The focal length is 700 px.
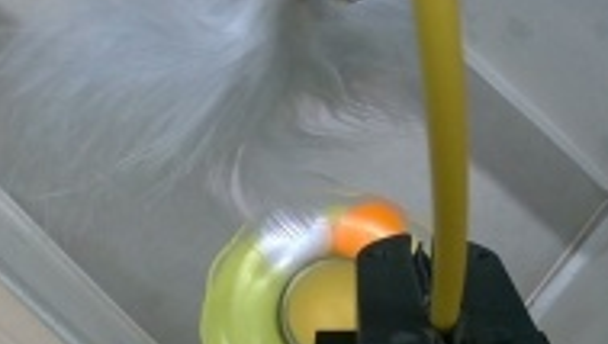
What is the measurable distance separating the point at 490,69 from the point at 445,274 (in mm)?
402

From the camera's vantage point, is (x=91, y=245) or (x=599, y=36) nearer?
(x=599, y=36)

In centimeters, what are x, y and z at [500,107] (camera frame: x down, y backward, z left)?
(-4.2, -45.7, -12.9)

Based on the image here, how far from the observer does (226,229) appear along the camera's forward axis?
0.433 meters

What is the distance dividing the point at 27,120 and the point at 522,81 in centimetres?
31.0

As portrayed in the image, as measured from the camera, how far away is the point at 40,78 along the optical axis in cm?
45.3

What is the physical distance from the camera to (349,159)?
446mm

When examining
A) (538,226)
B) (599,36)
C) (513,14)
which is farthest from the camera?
(538,226)

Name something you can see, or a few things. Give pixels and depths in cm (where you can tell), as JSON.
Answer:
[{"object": "white feather", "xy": [162, 43], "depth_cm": 46.1}, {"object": "orange ball", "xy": [371, 220]}]

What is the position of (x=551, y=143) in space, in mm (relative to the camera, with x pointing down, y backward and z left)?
(-19, -452, -163)

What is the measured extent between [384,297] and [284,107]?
36.4 centimetres

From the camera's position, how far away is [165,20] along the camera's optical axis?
0.465 meters

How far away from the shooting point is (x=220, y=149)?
0.445 metres

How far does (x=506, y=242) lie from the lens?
436mm

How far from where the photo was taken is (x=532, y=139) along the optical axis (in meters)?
0.453

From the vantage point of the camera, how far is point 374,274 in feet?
0.346

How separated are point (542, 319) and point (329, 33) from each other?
22.5 centimetres

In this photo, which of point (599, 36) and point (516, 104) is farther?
point (516, 104)
